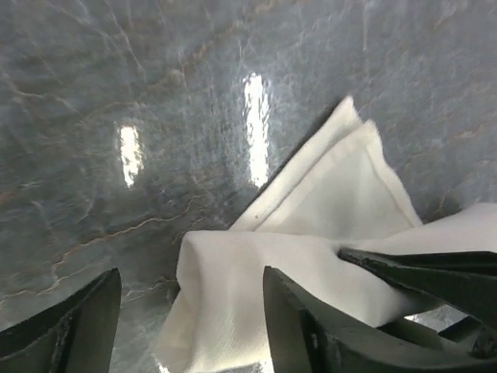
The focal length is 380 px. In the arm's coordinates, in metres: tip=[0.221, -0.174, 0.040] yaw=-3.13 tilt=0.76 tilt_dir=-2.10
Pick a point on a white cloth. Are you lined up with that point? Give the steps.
White cloth: pixel (336, 196)
Where the gripper would land, going straight down: (162, 256)
Offset right in the image ≈ 0.108 m
Offset up in the image ≈ 0.021 m
Image right, in the arm's axes = (cos(yaw), sin(yaw)) = (cos(-3.13), sin(-3.13)) = (-1.000, -0.012)
Image up, in the arm's axes = (-sin(yaw), cos(yaw)) = (0.012, -1.000)
Move = offset right · image right + offset up · image up = 0.108 · (-1.000, -0.012) + 0.021 · (0.012, -1.000) = (-0.108, -0.022) m
New position = tip + move = (0.221, -0.174) + (-0.108, -0.022) = (0.113, -0.196) m
Length of the move = √((-0.108)² + (-0.022)²) = 0.110 m
Lined up (within 0.02 m)? 0.110 ≥ 0.02, so no
